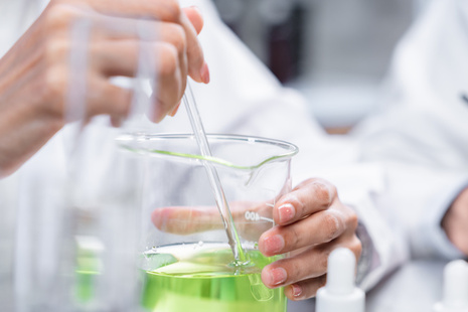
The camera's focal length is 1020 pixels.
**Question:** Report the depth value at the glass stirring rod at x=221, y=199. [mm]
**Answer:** Around 512mm.

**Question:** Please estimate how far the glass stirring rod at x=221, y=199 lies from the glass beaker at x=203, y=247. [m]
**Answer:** Around 0.027m.

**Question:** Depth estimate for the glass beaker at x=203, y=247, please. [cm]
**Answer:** Around 52.0cm.

